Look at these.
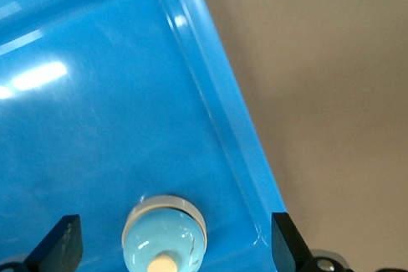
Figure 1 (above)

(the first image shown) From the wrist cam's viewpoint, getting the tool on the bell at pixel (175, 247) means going down.
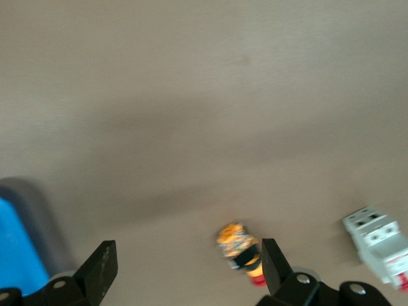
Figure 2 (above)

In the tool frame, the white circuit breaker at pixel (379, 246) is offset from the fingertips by 20.5 cm to the right, 5.5 cm down and 10.0 cm forward.
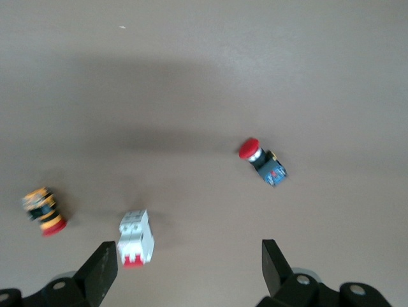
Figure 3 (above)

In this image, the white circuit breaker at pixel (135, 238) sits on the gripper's left.
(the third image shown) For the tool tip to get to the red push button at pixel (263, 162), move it 10.1 cm to the right, 2.2 cm up and 21.7 cm forward.
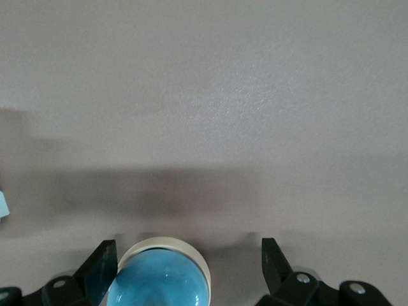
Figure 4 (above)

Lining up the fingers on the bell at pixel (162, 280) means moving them 1.2 cm to the left and 0.5 cm down.
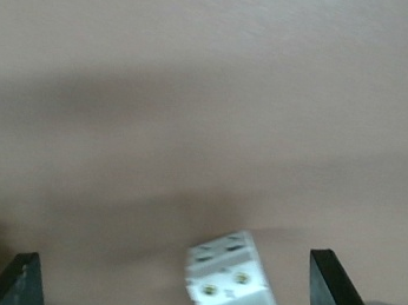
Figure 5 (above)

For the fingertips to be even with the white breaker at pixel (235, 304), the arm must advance 5.4 cm.
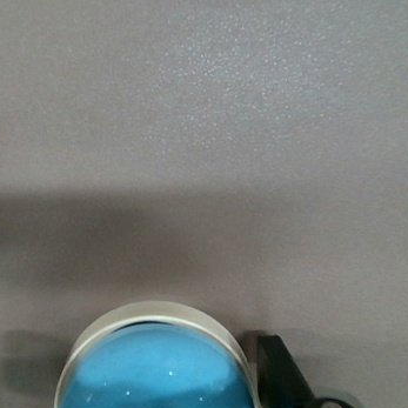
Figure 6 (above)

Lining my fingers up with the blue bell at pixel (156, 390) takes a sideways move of 1.1 cm to the right.
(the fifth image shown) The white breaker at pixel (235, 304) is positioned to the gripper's right.
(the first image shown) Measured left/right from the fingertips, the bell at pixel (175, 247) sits 0.4 cm to the left.
